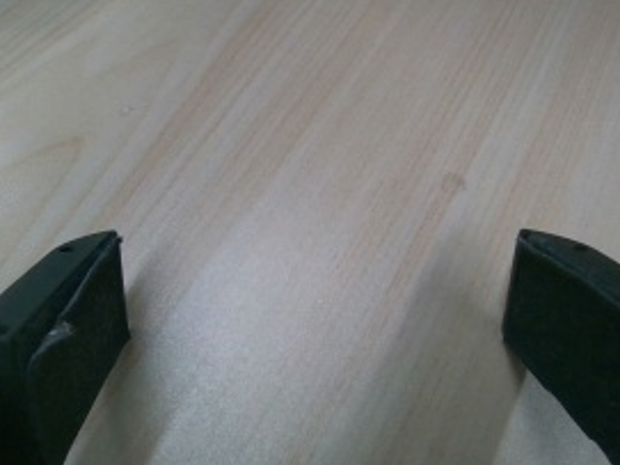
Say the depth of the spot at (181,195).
11.8 centimeters
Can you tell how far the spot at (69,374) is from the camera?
6.7 centimeters
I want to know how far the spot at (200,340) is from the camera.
10.3 centimeters
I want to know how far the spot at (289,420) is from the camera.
9.7 centimeters
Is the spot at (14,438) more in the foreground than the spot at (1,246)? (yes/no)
Yes
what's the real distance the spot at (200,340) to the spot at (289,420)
2.4 centimeters
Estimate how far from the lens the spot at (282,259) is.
11.3 centimeters
